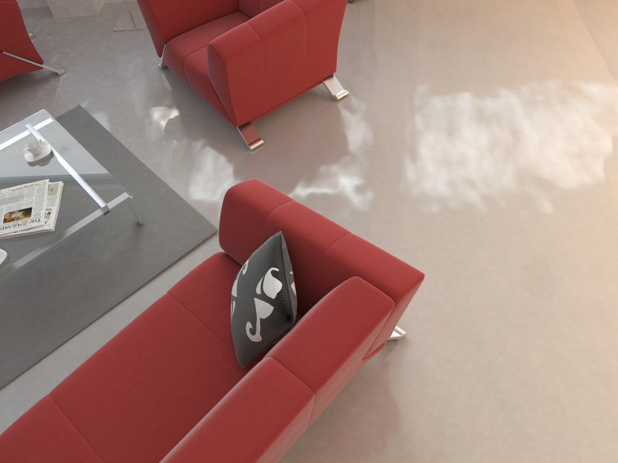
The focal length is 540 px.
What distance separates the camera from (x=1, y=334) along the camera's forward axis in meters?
2.72

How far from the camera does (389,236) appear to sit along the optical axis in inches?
114

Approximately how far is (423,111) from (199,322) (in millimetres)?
2106

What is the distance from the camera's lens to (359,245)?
2004 millimetres

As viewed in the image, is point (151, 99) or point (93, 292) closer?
point (93, 292)

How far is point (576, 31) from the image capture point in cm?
389

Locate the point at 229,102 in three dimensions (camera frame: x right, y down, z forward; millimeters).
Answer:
(-477, -778, 3215)

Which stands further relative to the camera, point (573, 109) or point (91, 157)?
point (573, 109)

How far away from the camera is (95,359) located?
2154 millimetres

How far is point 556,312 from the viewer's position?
253cm

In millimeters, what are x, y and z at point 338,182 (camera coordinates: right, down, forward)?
(173, -288, 3171)

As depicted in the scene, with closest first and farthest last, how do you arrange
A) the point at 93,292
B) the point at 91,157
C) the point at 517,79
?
the point at 93,292 → the point at 91,157 → the point at 517,79

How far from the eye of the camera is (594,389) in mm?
2289

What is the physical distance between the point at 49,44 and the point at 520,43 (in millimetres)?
3736

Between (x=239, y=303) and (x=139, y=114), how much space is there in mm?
2208

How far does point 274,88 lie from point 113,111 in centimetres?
125

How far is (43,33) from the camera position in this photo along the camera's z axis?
456 cm

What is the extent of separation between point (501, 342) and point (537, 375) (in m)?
0.20

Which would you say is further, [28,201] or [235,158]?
[235,158]

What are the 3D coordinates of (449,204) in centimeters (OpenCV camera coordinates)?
(78, -15, 299)

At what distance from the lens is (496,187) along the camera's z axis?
304 centimetres

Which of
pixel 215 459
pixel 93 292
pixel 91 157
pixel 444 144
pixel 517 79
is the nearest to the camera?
pixel 215 459

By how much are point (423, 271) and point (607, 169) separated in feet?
4.21
